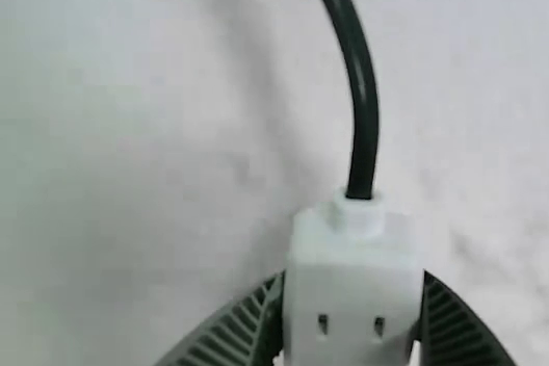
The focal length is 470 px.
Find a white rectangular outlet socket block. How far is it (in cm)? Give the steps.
Pixel: (355, 268)
Opposite edges: (284, 301), (419, 310)
Span in the image = sqrt((419 - 284)**2 + (310 - 301)**2) = 135 px
Actual span ~ 3.0 cm
Depth = focal length * actual span / span in the image = 470 * 3.0 / 135 = 10.4 cm
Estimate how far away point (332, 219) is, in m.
0.103
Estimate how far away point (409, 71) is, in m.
0.112
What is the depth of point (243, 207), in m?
0.128
